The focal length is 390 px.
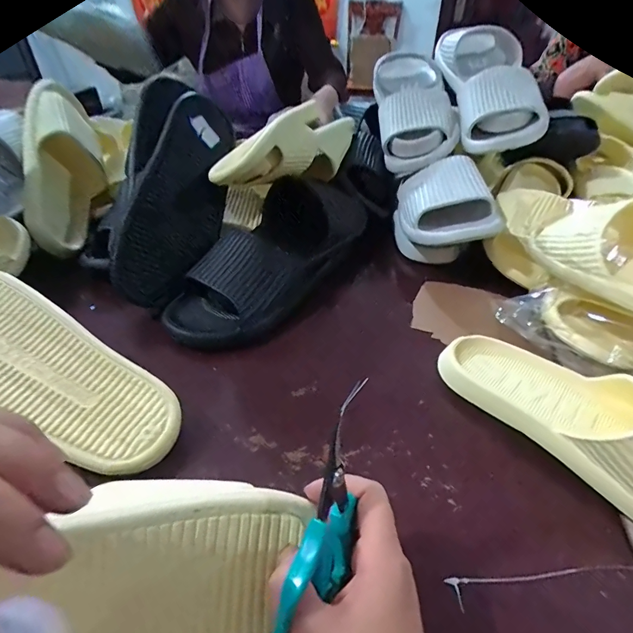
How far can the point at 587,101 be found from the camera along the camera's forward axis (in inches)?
25.45

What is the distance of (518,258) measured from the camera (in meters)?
0.48

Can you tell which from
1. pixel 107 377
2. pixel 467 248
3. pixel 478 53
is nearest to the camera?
pixel 107 377

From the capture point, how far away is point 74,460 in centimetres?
28.2

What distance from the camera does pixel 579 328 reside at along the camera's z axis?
396mm

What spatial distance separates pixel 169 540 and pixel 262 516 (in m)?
0.05

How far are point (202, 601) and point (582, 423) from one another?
306 mm

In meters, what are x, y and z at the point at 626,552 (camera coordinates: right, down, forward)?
(0.209, 0.160, 0.263)

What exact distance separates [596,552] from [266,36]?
111.4cm

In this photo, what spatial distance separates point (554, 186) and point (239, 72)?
74.3cm

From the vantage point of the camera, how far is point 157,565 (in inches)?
7.67

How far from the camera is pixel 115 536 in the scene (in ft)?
0.61

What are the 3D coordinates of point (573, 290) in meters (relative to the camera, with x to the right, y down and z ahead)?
(0.254, -0.026, 0.384)

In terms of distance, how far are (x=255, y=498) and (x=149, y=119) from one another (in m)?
0.40

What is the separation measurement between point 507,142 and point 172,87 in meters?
0.41

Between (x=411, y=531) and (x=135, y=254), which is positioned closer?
(x=411, y=531)

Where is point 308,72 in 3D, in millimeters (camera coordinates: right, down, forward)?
(-22, -680, 1080)

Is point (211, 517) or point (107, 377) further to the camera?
point (107, 377)

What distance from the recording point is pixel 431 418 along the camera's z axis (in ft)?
1.13

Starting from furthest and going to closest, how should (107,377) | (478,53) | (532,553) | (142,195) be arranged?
1. (478,53)
2. (142,195)
3. (107,377)
4. (532,553)

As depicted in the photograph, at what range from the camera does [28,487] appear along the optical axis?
0.389 ft

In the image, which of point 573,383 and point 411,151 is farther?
point 411,151

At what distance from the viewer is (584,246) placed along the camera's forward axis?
36.4 cm
